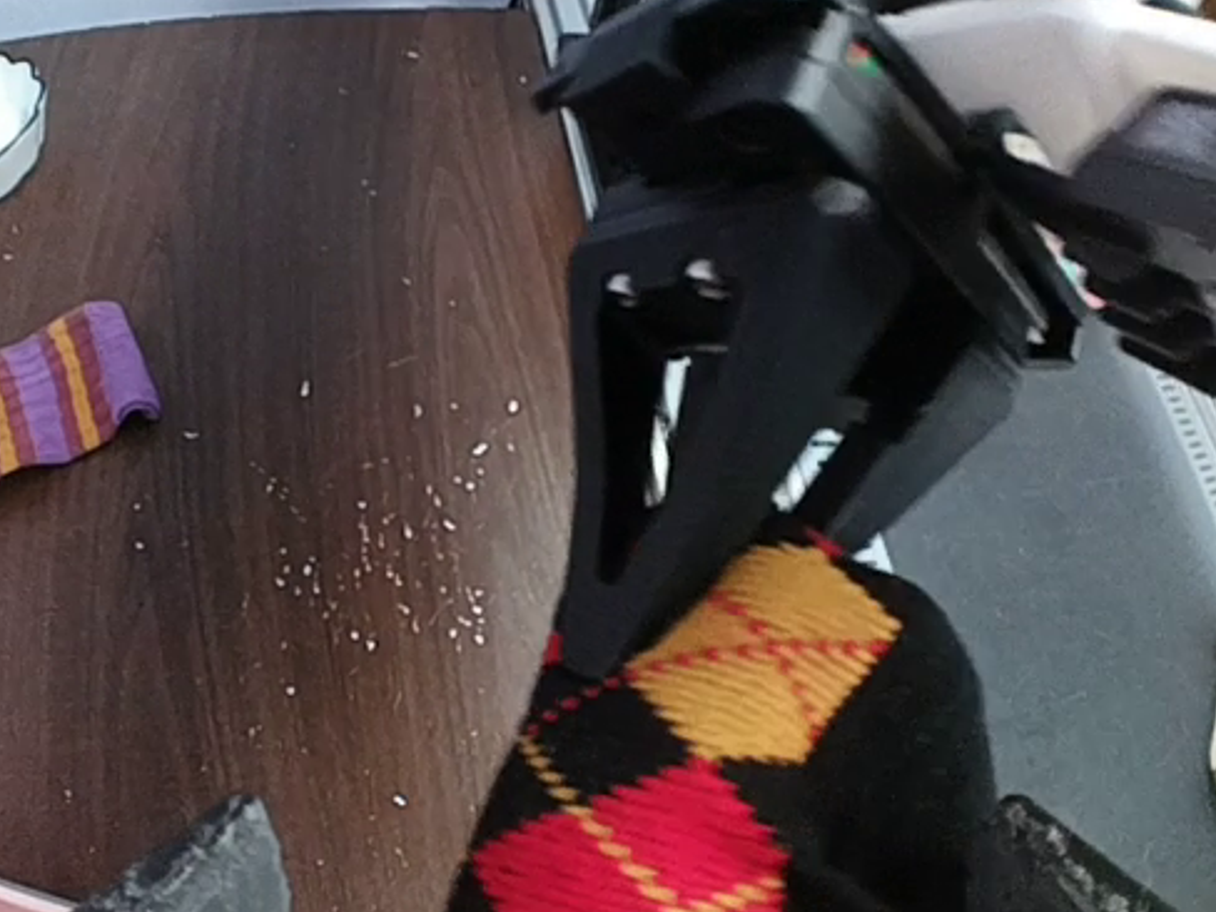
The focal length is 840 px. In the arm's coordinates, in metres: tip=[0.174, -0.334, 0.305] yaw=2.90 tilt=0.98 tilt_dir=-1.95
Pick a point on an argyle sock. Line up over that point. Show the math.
Argyle sock: pixel (751, 813)
Where the gripper would land: (630, 857)
Offset right in the image ≈ 0.012 m
Offset up in the image ≈ 0.005 m
Image right, in the arm's axes = (cos(yaw), sin(yaw)) = (cos(2.90), sin(2.90)) = (-0.971, 0.239)
Image up, in the arm's axes = (-sin(yaw), cos(yaw)) = (-0.239, -0.971)
Move = offset right × image right + offset up × image up = 0.012 × (-0.971, 0.239) + 0.005 × (-0.239, -0.971) = (-0.013, -0.002) m
New position = tip + move = (0.174, -0.334) + (-0.013, -0.002) = (0.161, -0.336) m
Length of the move = √((-0.013)² + (-0.002)²) = 0.013 m
Lined up before moving (within 0.02 m)? 0.013 < 0.02, so yes
